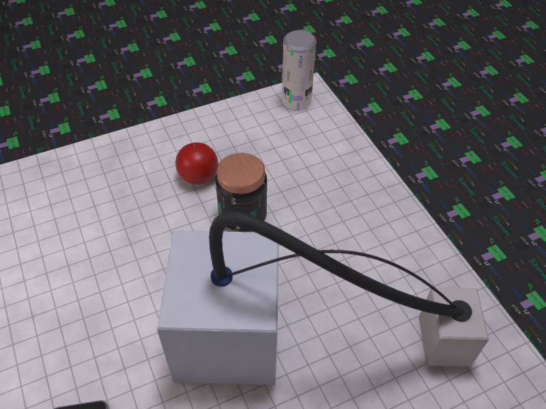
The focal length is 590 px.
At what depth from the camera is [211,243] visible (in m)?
0.593

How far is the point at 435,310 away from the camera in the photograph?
2.157ft

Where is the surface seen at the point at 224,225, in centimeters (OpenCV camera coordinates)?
(-4.6, 2.0, 55.9)

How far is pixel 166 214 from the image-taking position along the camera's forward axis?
887mm

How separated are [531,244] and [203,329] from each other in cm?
142.7

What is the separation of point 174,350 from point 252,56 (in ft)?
5.971

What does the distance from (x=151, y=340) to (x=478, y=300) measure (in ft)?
1.348

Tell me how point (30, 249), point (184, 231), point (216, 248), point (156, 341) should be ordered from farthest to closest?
1. point (30, 249)
2. point (156, 341)
3. point (184, 231)
4. point (216, 248)

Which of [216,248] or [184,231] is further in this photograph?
[184,231]

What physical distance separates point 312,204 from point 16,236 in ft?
1.439

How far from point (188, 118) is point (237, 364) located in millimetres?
489

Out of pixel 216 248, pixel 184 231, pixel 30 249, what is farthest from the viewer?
pixel 30 249

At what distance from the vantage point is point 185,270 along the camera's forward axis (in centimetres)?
65.5

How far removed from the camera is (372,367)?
2.421 feet

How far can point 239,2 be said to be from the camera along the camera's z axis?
2.549 meters

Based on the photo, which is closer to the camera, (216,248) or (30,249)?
(216,248)

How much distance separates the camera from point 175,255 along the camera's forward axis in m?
0.668

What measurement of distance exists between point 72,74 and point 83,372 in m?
1.738

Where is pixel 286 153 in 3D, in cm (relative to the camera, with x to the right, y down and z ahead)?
(2.2, -8.5, 97.0)

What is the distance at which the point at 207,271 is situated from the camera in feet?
2.147

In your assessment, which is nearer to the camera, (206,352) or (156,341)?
(206,352)

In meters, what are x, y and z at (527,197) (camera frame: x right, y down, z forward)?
(0.813, -0.023, 1.876)

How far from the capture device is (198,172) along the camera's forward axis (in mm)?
883
